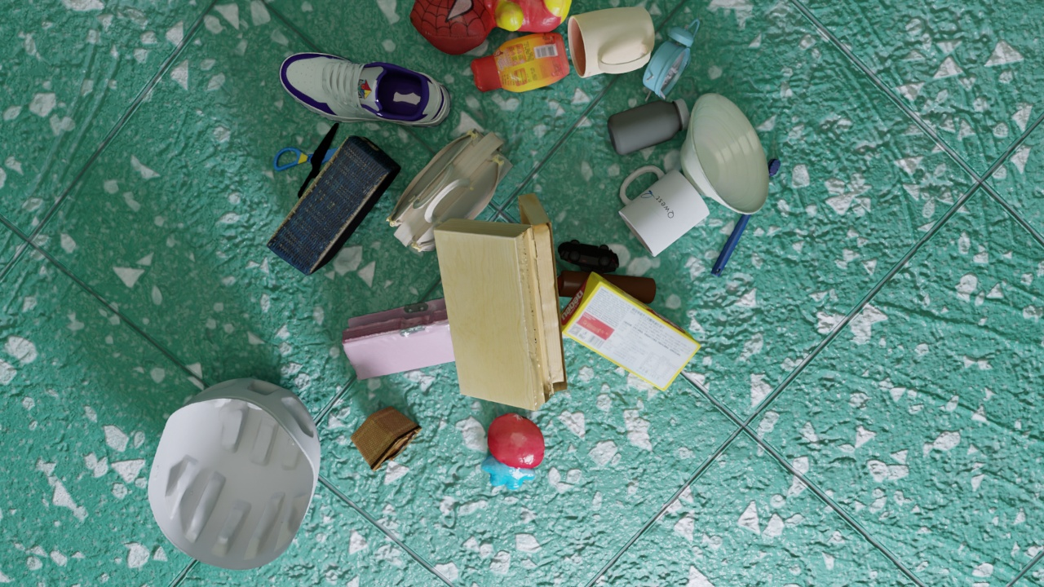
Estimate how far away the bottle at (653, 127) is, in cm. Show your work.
Opposite edges: (609, 137), (688, 110)
True size across the line of sight ≈ 11.8 cm
Size in pixels = √((688 − 609)² + (137 − 110)²) = 83 px
Focal length ≈ 750 px
Depth = focal length × true size / size in pixels = 750 × 11.8 / 83 = 106.6 cm
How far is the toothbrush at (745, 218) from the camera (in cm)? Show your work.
Opposite edges: (777, 158), (714, 275)
True size across the line of sight ≈ 19.4 cm
Size in pixels = √((777 − 714)² + (275 − 158)²) = 133 px
Depth = focal length × true size / size in pixels = 750 × 19.4 / 133 = 109.4 cm
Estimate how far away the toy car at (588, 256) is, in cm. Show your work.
Opposite edges: (557, 251), (618, 262)
True size across the line of sight ≈ 9.2 cm
Size in pixels = √((618 − 557)² + (262 − 251)²) = 62 px
Depth = focal length × true size / size in pixels = 750 × 9.2 / 62 = 111.3 cm
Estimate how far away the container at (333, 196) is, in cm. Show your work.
Opposite edges: (378, 146), (288, 263)
True size across the line of sight ≈ 20.5 cm
Size in pixels = √((378 − 288)² + (263 − 146)²) = 148 px
Depth = focal length × true size / size in pixels = 750 × 20.5 / 148 = 103.9 cm
